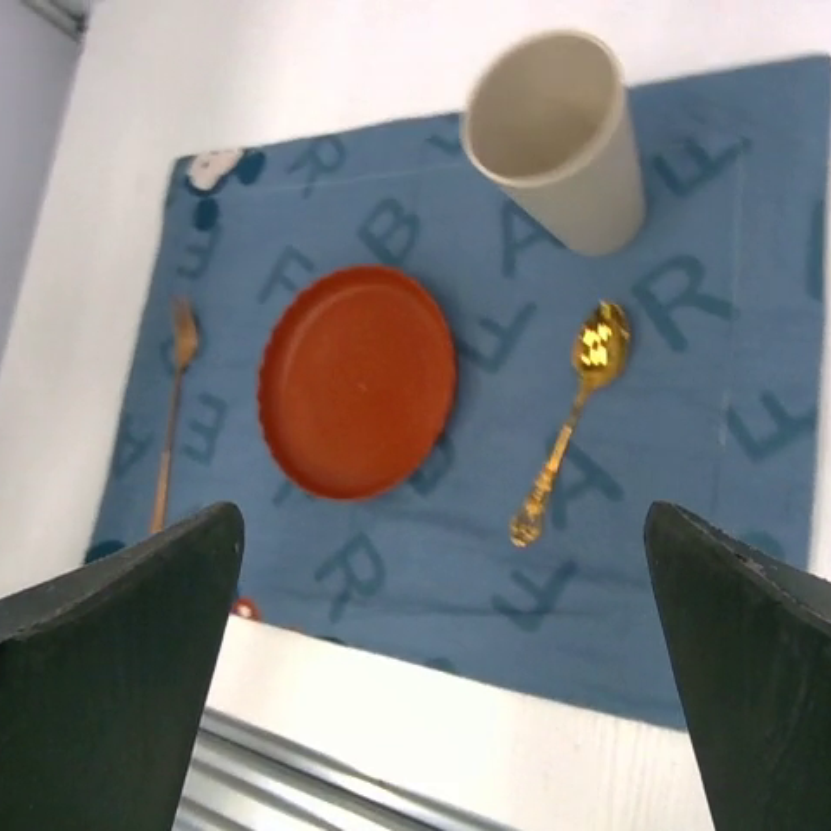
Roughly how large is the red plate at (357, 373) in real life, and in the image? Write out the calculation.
Physical size ≈ 17.3 cm
Opposite edges: (356, 267), (356, 497)
Size in the image = 497 − 267 = 230 px
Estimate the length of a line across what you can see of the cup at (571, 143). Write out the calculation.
Physical size ≈ 8.5 cm
Opposite edges: (471, 162), (633, 132)
Size in the image = √((633 − 471)² + (162 − 132)²) = 165 px
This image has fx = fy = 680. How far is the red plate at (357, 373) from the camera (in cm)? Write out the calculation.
Distance = focal length × physical size / size in the image = 680 × 17.3 / 230 = 51.1 cm
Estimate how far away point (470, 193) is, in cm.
50.9
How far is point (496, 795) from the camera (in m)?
0.42
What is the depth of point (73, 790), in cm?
8.4
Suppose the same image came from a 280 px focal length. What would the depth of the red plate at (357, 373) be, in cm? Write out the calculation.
Distance = focal length × physical size / size in the image = 280 × 17.3 / 230 = 21.1 cm
